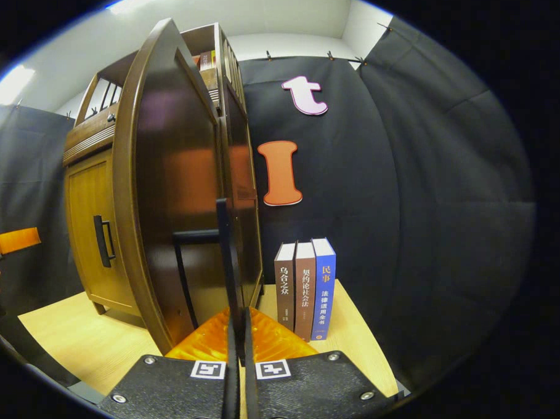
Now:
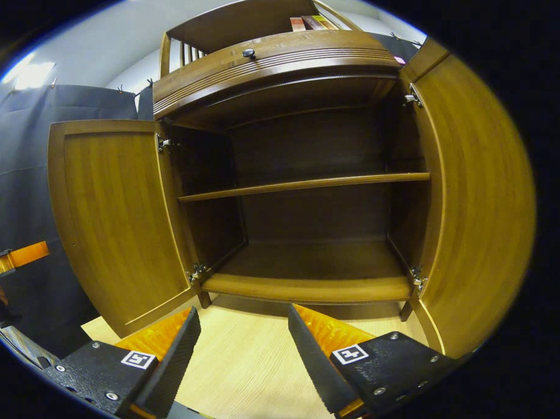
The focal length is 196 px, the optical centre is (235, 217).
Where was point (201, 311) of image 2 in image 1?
[95, 317]
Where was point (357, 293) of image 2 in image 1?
hidden
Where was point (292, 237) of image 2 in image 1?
hidden
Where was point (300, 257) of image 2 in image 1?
hidden
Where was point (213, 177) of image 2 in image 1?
hidden
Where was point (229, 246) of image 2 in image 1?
hidden
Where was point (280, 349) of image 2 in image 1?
[134, 350]
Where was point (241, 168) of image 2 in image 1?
hidden
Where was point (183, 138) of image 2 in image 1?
hidden
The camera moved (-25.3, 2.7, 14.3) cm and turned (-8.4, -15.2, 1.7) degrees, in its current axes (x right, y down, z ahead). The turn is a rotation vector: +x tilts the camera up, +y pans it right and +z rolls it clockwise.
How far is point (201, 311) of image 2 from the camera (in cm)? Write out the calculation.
In image 1: (95, 317)
Lens distortion: too large to triangulate
Depth ≈ 54.3 cm
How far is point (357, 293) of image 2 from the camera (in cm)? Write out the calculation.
In image 1: hidden, so can't triangulate
Depth ≈ 34.4 cm
